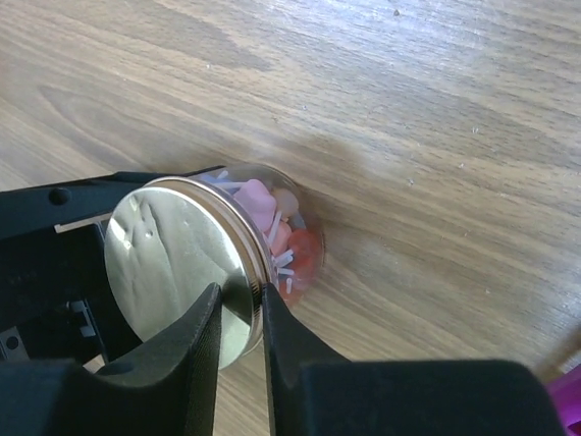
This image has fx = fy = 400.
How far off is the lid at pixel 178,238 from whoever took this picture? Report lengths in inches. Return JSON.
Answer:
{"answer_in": 6.2}
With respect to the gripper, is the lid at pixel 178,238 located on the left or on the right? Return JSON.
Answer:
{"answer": "left"}
